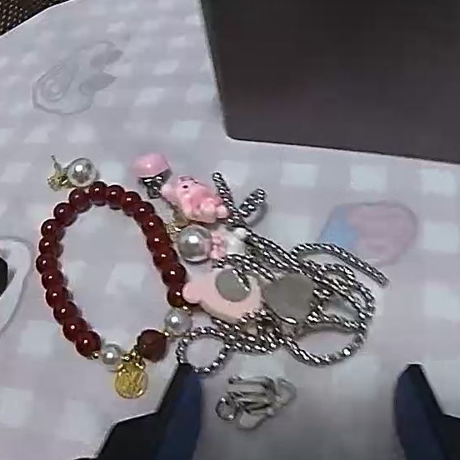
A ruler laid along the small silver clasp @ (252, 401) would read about 19 millimeters.
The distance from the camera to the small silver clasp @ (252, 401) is 128 millimeters.
